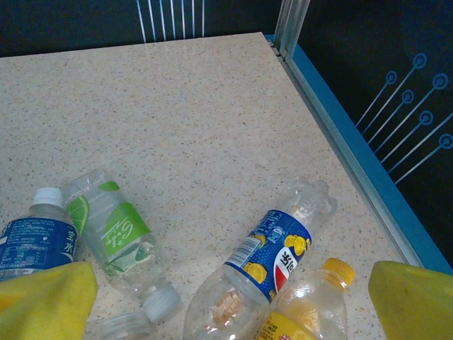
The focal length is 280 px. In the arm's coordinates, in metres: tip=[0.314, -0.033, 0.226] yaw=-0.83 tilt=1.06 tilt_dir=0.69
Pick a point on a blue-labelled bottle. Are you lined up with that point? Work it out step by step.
Blue-labelled bottle: pixel (228, 306)
Going straight down, the gripper lands at: (213, 326)
Offset right in the picture ≈ 0.013 m
Offset up in the picture ≈ 0.015 m
Picture right, in the arm's axes = (cos(yaw), sin(yaw)) = (cos(-0.83), sin(-0.83)) = (0.675, -0.738)
Picture up, in the arm's axes = (-sin(yaw), cos(yaw)) = (0.738, 0.675)
Move = offset right * picture right + offset up * picture up = 0.013 * (0.675, -0.738) + 0.015 * (0.738, 0.675) = (0.020, 0.001) m
New position = tip + move = (0.314, -0.033) + (0.020, 0.001) = (0.334, -0.032) m
Length of the move = sqrt(0.020^2 + 0.001^2) = 0.02002 m
Lined up (within 0.02 m)? 0.02002 >= 0.02, so no
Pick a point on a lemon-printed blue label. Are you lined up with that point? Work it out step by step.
Lemon-printed blue label: pixel (272, 249)
Going straight down, the gripper lands at: (213, 326)
Offset right in the picture ≈ 0.054 m
Offset up in the picture ≈ 0.062 m
Picture right, in the arm's axes = (cos(yaw), sin(yaw)) = (cos(-0.83), sin(-0.83)) = (0.675, -0.738)
Picture up, in the arm's axes = (-sin(yaw), cos(yaw)) = (0.738, 0.675)
Move = offset right * picture right + offset up * picture up = 0.054 * (0.675, -0.738) + 0.062 * (0.738, 0.675) = (0.082, 0.002) m
New position = tip + move = (0.314, -0.033) + (0.082, 0.002) = (0.396, -0.031) m
Length of the move = sqrt(0.082^2 + 0.002^2) = 0.082 m
Lined up (within 0.02 m)? 0.082 >= 0.02, so no
